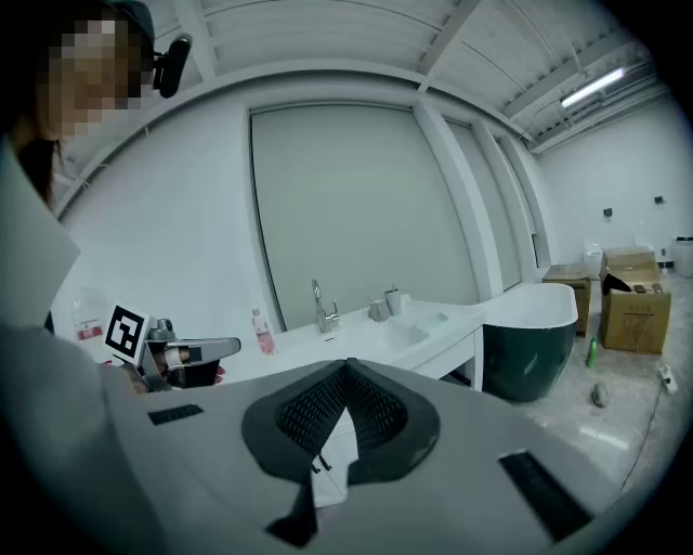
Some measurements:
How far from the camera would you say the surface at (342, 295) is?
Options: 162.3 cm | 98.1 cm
98.1 cm
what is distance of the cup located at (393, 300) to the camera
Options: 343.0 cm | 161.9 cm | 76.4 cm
76.4 cm
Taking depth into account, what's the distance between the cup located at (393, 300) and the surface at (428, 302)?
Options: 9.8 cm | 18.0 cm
18.0 cm
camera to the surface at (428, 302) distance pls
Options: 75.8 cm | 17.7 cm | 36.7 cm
75.8 cm
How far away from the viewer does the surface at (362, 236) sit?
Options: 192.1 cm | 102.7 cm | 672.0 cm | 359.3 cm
102.7 cm
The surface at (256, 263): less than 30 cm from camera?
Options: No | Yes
No
